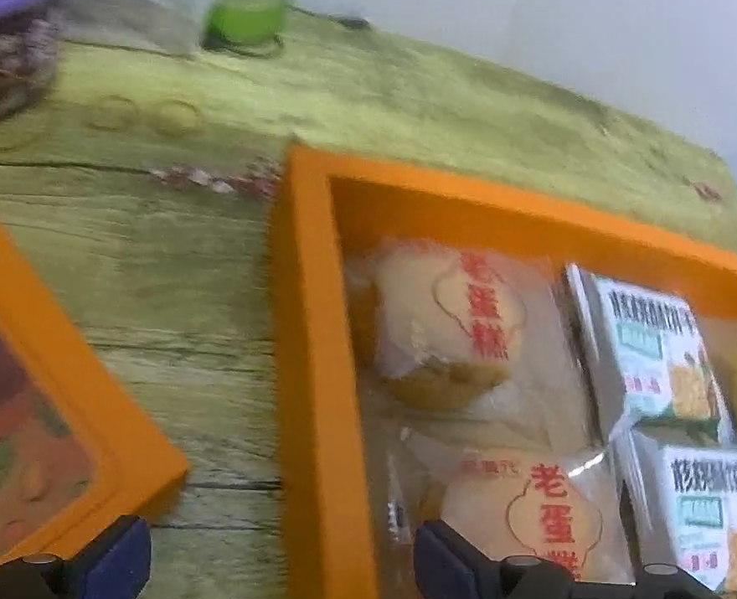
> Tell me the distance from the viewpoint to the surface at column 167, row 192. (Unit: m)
0.293 m, roughly.
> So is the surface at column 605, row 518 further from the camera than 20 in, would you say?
nope
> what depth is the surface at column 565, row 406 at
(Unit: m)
Maybe 0.271 m.
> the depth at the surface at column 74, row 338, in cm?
It's roughly 19.7 cm from the lens.
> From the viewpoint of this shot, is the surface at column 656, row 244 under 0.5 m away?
yep
